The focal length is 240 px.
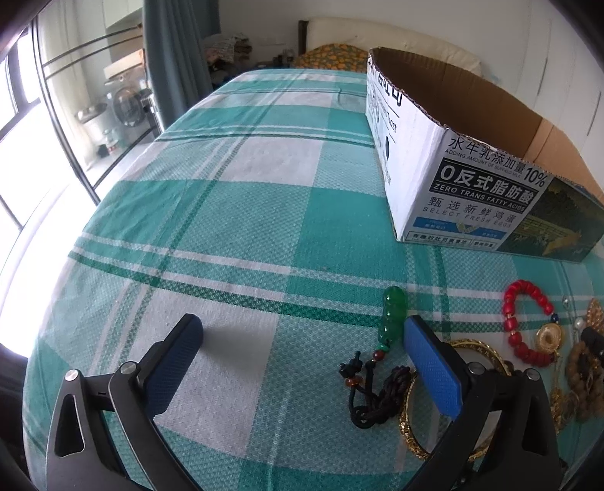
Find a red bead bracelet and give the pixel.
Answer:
[528, 323]

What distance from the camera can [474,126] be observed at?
0.224 meters

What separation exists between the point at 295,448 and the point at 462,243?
153 millimetres

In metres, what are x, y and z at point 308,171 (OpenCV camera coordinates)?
(0.005, -0.059, 0.184)

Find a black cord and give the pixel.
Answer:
(395, 387)

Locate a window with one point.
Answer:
[20,131]

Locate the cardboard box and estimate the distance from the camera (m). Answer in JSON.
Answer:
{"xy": [469, 181], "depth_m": 0.095}

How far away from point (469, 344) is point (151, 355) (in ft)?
0.481

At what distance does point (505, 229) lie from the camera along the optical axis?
115mm

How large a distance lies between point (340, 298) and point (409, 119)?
0.100 metres

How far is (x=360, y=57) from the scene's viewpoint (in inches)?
54.61

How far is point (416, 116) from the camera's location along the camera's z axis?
9.2 centimetres

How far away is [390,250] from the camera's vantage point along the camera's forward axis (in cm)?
13.7

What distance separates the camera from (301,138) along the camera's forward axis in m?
0.219

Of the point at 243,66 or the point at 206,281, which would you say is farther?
the point at 243,66

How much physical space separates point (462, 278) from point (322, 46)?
2.094 metres

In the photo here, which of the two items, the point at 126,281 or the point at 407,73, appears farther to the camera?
the point at 407,73

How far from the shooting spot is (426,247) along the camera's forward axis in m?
0.139

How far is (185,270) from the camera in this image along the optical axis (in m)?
0.128

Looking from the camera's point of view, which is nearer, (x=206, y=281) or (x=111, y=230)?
(x=206, y=281)

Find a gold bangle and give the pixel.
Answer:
[415,430]

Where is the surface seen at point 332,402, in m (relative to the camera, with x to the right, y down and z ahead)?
(0.013, 0.069, 0.088)
